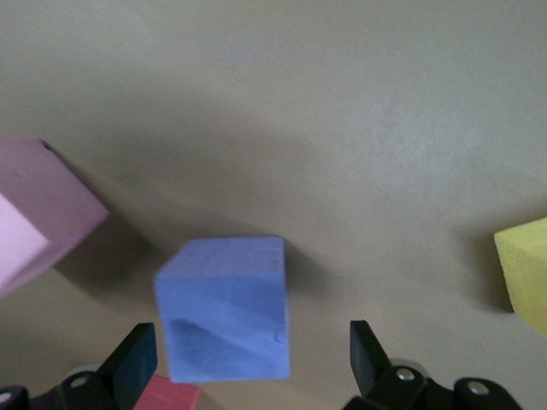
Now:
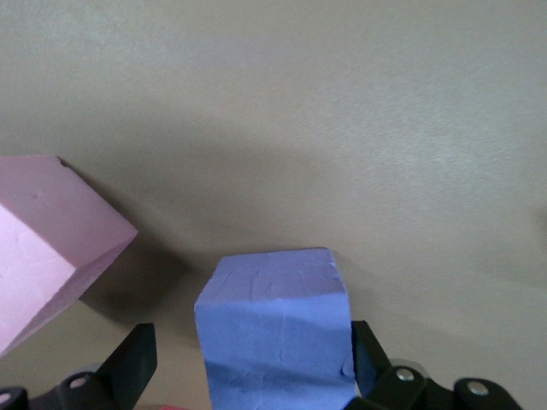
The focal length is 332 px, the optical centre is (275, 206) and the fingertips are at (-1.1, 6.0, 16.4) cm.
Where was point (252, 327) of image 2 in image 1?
[202, 297]
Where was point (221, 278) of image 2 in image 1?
[182, 257]
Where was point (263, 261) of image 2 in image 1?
[222, 245]
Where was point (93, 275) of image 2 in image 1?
[65, 247]
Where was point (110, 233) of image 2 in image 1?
[84, 213]
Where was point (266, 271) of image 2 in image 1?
[221, 253]
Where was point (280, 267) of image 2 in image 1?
[234, 251]
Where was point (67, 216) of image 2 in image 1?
[46, 195]
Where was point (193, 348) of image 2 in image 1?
[151, 314]
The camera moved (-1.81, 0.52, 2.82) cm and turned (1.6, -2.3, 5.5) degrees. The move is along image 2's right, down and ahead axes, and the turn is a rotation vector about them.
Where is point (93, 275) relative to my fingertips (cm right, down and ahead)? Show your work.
Match in image 1: (65, 247)
Lens distortion: small
Corrected for the turn = (65, 247) rotated by (-1.6, 2.3, -5.5) degrees = (87, 274)
Disparity in x = 87 - 93 = -6 px, too small to triangulate
Estimated depth ≈ 17.0 cm
Right of the camera = (x - centre x) * depth / focal length = (93 - 275) * 17.0 / 332 = -9.3 cm
Down from the camera = (y - centre y) * depth / focal length = (275 - 206) * 17.0 / 332 = 3.5 cm
Offset = (right, down, depth) - fingertips = (-9.3, 3.5, 17.0) - (-1.1, 6.0, 16.4) = (-8.2, -2.5, 0.6) cm
Between the fingers? no
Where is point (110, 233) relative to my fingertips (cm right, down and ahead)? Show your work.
Match in image 1: (84, 213)
Lens distortion: small
Corrected for the turn = (84, 213) rotated by (-1.6, 2.3, -5.5) degrees = (103, 239)
Disparity in x = 103 - 110 = -7 px, too small to triangulate
Estimated depth ≈ 16.1 cm
Right of the camera = (x - centre x) * depth / focal length = (110 - 275) * 16.1 / 332 = -8.0 cm
Down from the camera = (y - centre y) * depth / focal length = (233 - 206) * 16.1 / 332 = 1.3 cm
Offset = (right, down, depth) - fingertips = (-8.0, 1.3, 16.1) - (-1.1, 6.0, 16.4) = (-6.9, -4.7, -0.3) cm
Between the fingers? no
